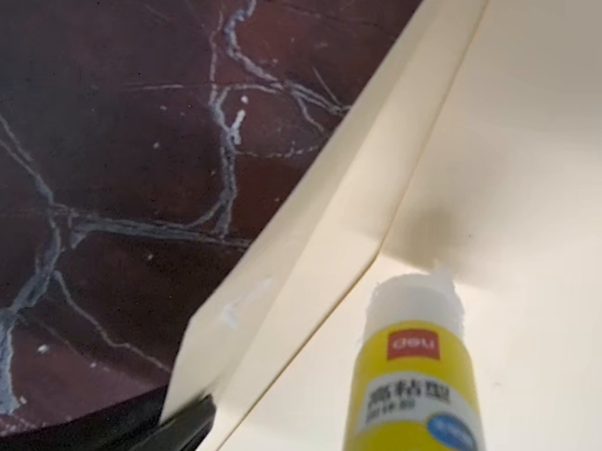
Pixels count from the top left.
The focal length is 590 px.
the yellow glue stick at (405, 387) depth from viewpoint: 0.10 m
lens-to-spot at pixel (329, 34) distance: 0.15 m
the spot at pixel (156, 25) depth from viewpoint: 0.16 m
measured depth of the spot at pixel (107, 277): 0.20 m
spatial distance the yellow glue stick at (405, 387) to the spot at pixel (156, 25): 0.11 m
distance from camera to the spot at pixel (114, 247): 0.19 m
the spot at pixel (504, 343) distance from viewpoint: 0.17 m
